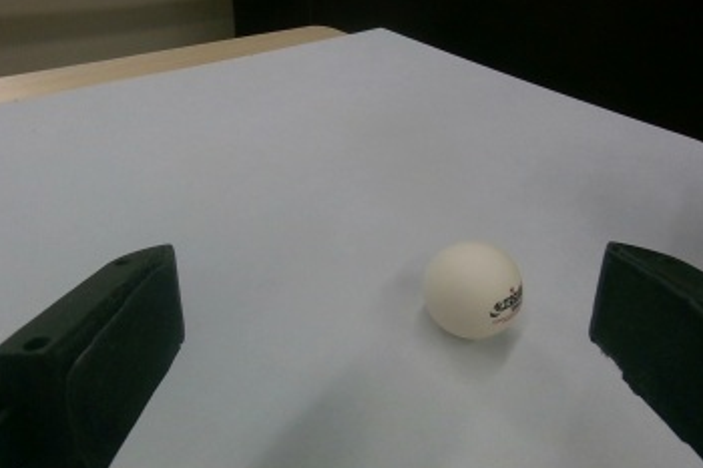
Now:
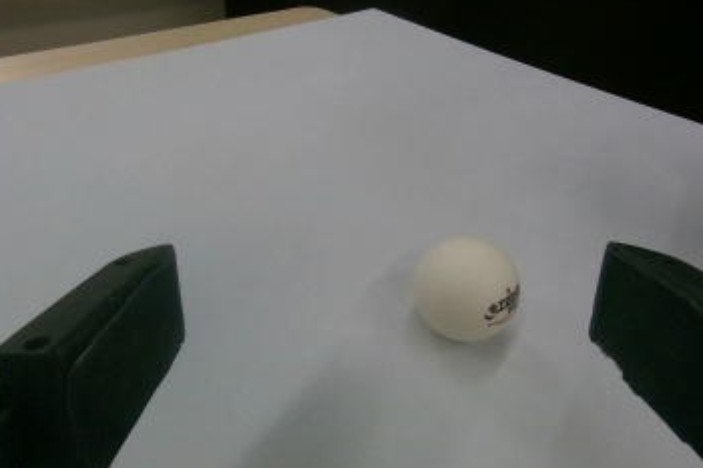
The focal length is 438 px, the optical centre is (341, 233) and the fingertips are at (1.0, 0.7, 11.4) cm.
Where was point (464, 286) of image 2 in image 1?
[470, 286]
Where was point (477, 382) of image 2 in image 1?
[482, 378]
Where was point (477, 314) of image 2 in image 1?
[482, 312]
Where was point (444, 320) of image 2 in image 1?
[452, 319]
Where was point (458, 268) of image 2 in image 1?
[465, 269]
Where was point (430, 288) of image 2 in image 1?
[438, 289]
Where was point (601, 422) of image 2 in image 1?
[601, 417]
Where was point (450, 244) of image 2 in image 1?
[457, 248]
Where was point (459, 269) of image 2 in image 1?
[466, 270]
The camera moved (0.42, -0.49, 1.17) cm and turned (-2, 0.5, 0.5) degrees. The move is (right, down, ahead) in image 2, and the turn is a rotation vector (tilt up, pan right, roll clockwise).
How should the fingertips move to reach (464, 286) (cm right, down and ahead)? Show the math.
Match in image 1: (470, 286)
Lens distortion: small
With the camera's turn undone = (470, 286) rotated by (2, -0.5, -0.5) degrees = (466, 269)
Shift in y = 269 - 286 = -17 px
Pixels from centre = 269 - 233 = 36 px
Depth = (focal length × move down - pixels from centre × move ahead) / shift = (438 × (-0.49) - 36 × 1.17) / (-17) = (-214.62 - 42.12) / (-17) = -256.74 / (-17) = 15.1 cm
Right of the camera = (x - centre x) × depth / focal length = (464 - 341) × 15.1 / 438 = 4.2 cm
Down from the camera = (y - centre y) × depth / focal length = (286 - 233) × 15.1 / 438 = 1.8 cm
Offset = (right, down, depth) - fingertips = (4.2, 1.8, 15.1) - (1.0, 0.7, 11.4) = (3.2, 1.1, 3.7) cm
Would closing now pinch that exact spot? no
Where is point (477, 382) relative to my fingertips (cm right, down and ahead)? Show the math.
Match in image 1: (482, 378)
Lens distortion: small
With the camera's turn undone = (482, 378) rotated by (2, -0.5, -0.5) degrees = (477, 360)
Shift in y = 360 - 382 = -22 px
Pixels from centre = 360 - 233 = 127 px
Depth = (focal length × move down - pixels from centre × move ahead) / shift = (438 × (-0.49) - 127 × 1.17) / (-22) = (-214.62 - 148.59) / (-22) = -363.21 / (-22) = 16.5 cm
Right of the camera = (x - centre x) × depth / focal length = (477 - 341) × 16.5 / 438 = 5.1 cm
Down from the camera = (y - centre y) × depth / focal length = (382 - 233) × 16.5 / 438 = 5.6 cm
Offset = (right, down, depth) - fingertips = (5.1, 5.6, 16.5) - (1.0, 0.7, 11.4) = (4.1, 4.9, 5.1) cm
Would closing now pinch that exact spot? no
